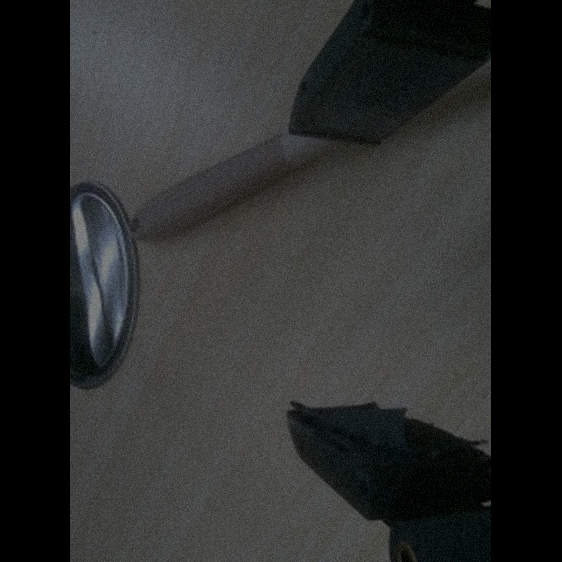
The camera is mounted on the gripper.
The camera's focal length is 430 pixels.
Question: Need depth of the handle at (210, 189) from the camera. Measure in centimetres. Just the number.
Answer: 22.0

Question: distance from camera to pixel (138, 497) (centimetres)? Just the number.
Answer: 26.5

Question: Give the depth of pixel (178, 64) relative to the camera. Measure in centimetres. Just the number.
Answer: 25.6

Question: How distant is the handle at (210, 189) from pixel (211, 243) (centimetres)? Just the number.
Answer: 2.8

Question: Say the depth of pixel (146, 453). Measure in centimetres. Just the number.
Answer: 26.1

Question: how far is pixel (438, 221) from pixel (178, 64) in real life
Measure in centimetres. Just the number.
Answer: 18.3

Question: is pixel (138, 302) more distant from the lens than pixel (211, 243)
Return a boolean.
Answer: true

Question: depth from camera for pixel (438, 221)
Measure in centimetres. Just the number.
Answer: 15.7

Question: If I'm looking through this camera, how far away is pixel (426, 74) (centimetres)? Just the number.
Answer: 7.9

